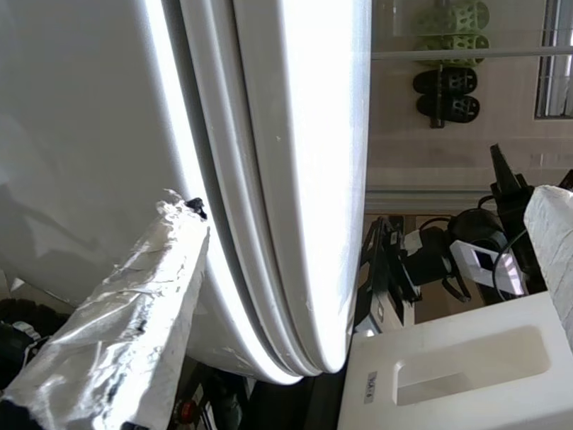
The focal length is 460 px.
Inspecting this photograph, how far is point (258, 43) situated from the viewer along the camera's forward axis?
0.153 metres

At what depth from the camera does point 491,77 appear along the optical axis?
5.357 feet

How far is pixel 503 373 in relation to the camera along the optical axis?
39.7 centimetres

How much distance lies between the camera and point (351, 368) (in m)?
0.482

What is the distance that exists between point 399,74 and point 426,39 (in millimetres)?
151

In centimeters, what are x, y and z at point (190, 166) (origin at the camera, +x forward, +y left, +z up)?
(17.6, 3.5, 1.8)

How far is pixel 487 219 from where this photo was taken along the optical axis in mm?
707

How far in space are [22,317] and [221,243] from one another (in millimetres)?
419

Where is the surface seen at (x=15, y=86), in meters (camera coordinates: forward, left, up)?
(0.179, 0.098, 0.047)

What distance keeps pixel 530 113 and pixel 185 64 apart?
178.7 cm

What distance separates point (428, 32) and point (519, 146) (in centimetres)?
54.5

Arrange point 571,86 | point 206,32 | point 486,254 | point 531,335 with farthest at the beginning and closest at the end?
1. point 571,86
2. point 486,254
3. point 531,335
4. point 206,32

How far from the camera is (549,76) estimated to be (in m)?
1.598

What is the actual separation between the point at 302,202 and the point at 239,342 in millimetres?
93

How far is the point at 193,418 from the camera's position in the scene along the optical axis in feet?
1.820

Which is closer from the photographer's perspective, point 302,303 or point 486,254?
point 302,303

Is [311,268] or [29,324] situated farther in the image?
[29,324]

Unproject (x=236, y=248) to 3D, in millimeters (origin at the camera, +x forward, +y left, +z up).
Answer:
(200, 21, -15)

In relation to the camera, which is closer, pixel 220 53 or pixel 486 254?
pixel 220 53

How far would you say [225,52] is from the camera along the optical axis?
6.09 inches

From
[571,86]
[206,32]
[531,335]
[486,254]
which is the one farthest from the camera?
[571,86]

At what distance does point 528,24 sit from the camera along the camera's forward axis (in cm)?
156.4

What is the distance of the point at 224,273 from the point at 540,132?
5.833ft
